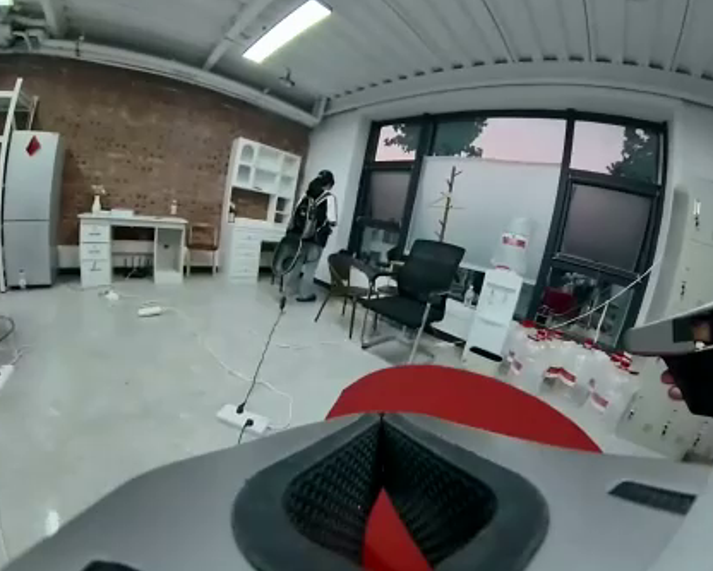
**Question:** is point (521, 156) behind point (451, 120) depth-wise
[A] No [B] Yes
**Answer:** [A]

**Question:** Depth to point (379, 55), please.
[A] 2.19 m [B] 1.03 m
**Answer:** [A]

**Question:** If I'm looking through this camera, how far away is point (292, 371)?
[A] 0.32 m [B] 3.46 m [C] 0.71 m [D] 1.57 m
**Answer:** [D]

**Question:** How far is point (391, 324) from where the picture was taken?
[A] 2.70 m [B] 5.62 m [C] 1.30 m [D] 0.62 m
**Answer:** [A]

**Question:** How far is point (451, 120) from point (391, 324)?
[A] 2.46 m [B] 1.27 m [C] 0.33 m [D] 0.65 m
**Answer:** [A]

**Question:** How much distance separates the camera from point (451, 131)?
[A] 7.70 m [B] 2.66 m [C] 3.79 m [D] 5.40 m
**Answer:** [B]

**Question:** Depth estimate for point (448, 333), please.
[A] 2.49 m [B] 4.18 m
**Answer:** [A]

